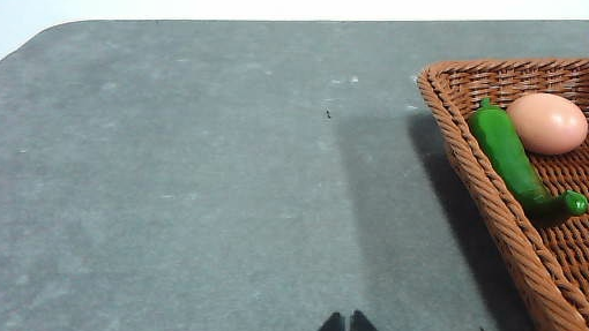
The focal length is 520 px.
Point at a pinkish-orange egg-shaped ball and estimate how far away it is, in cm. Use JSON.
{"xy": [548, 122], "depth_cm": 36.6}
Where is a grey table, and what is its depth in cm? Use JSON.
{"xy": [179, 212], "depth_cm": 34.1}
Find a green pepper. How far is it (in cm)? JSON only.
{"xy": [513, 157], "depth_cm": 33.5}
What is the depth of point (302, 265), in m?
0.303
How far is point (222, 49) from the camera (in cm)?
59.8
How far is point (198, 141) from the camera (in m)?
0.419
